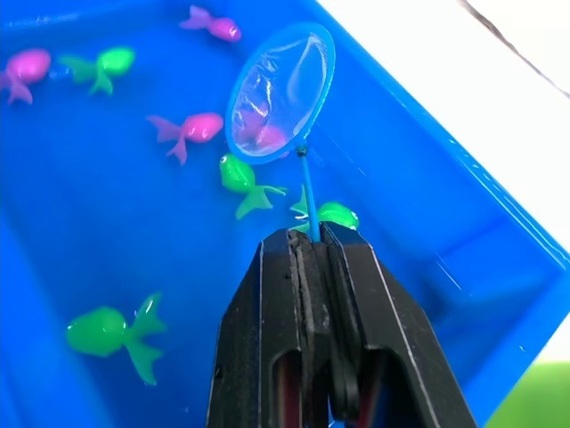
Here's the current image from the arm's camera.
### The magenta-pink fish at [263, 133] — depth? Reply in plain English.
The camera is separated from the magenta-pink fish at [263, 133] by 7.2 inches.

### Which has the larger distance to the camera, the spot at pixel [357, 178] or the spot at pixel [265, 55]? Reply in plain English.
Between the spot at pixel [357, 178] and the spot at pixel [265, 55], the greater distance from the camera belongs to the spot at pixel [357, 178].

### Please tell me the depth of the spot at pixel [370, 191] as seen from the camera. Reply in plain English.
The estimated depth of the spot at pixel [370, 191] from the camera is 8.4 inches.

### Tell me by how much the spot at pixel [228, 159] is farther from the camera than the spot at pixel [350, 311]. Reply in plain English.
Along the viewing axis, the spot at pixel [228, 159] lies beyond the spot at pixel [350, 311] by 5.0 inches.

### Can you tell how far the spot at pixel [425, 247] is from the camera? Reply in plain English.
Looking through the camera, the spot at pixel [425, 247] is about 7.8 inches away.

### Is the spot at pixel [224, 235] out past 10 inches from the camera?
No

